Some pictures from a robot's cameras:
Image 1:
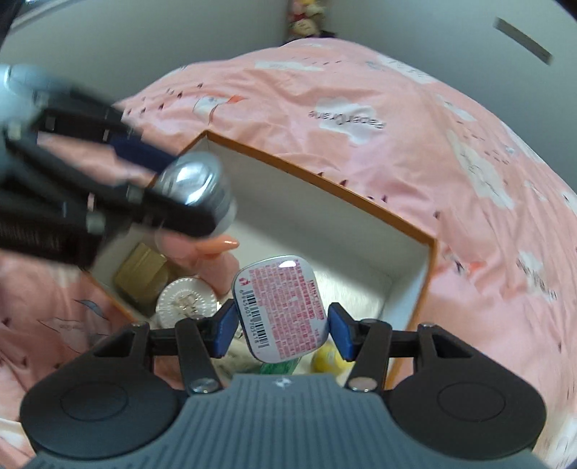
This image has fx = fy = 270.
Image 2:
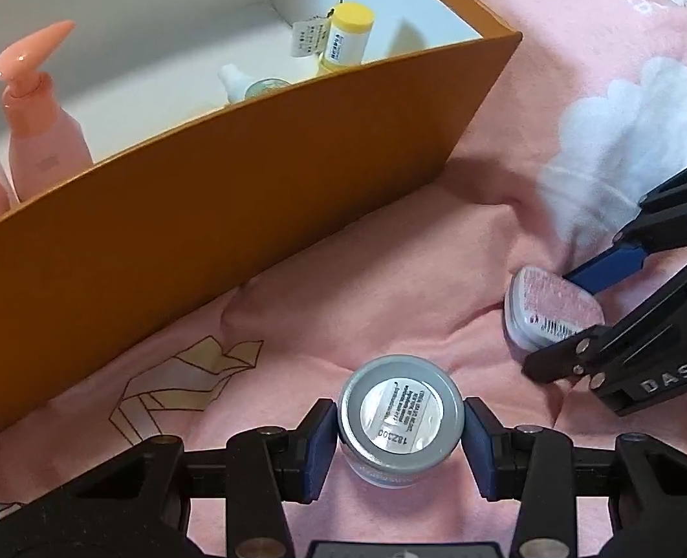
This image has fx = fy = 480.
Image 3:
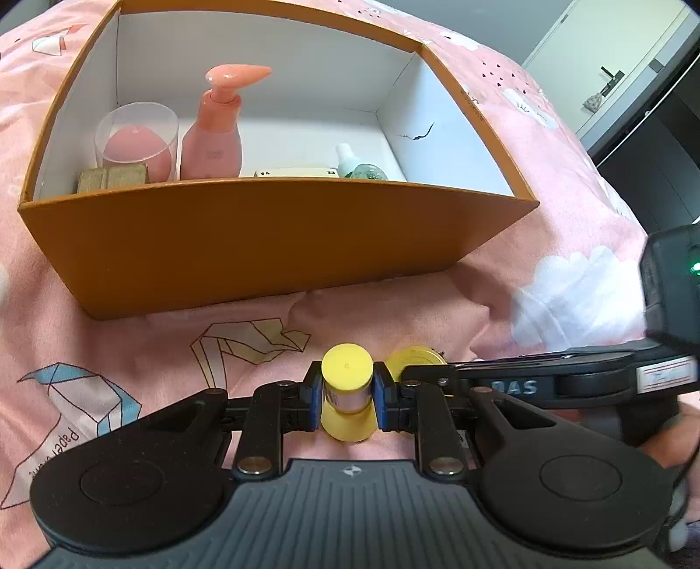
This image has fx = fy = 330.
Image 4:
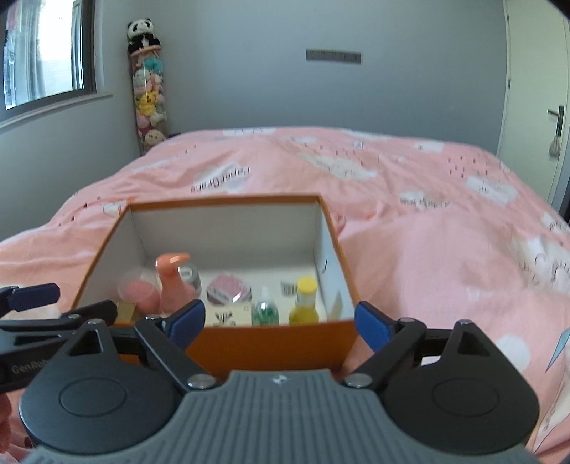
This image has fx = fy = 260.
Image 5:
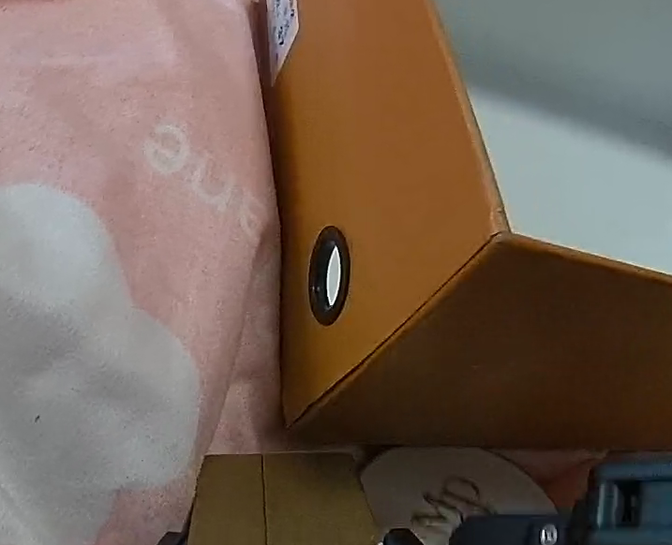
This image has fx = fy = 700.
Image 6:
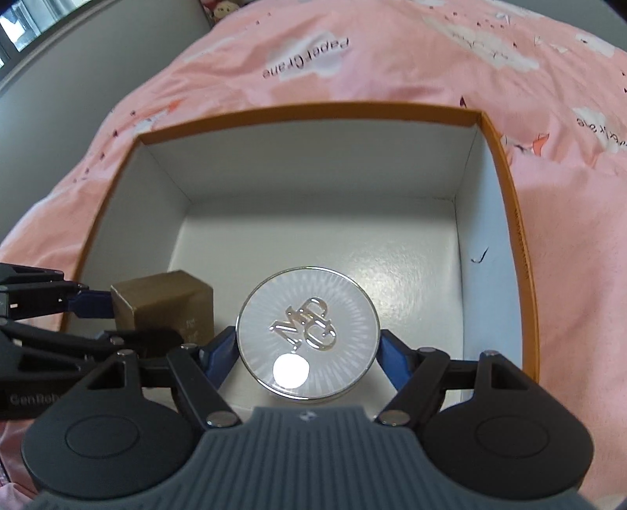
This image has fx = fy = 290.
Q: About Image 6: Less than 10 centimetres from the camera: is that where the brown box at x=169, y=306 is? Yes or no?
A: No
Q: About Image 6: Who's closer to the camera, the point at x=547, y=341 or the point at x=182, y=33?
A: The point at x=547, y=341
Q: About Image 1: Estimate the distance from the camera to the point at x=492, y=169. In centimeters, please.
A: 52.2 centimetres
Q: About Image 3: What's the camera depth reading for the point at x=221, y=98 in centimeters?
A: 15.2 centimetres
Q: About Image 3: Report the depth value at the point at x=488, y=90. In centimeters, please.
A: 68.5 centimetres
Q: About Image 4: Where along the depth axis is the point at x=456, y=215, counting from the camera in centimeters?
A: 36.1 centimetres
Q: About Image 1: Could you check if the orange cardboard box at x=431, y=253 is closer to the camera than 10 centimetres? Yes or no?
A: No
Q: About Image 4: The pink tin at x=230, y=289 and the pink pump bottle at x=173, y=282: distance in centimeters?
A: 9.2 centimetres
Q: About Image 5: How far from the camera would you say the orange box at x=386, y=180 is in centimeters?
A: 15.8 centimetres
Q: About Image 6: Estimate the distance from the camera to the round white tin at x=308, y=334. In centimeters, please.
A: 12.9 centimetres
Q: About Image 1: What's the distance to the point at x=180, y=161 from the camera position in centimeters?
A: 15.2 centimetres
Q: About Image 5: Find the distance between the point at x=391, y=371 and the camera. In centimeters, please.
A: 16.2 centimetres
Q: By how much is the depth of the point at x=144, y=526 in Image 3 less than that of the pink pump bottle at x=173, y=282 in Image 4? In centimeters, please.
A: 27.3 centimetres
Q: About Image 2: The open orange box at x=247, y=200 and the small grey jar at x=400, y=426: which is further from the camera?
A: The open orange box
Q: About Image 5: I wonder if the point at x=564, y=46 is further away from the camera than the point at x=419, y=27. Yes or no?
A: Yes
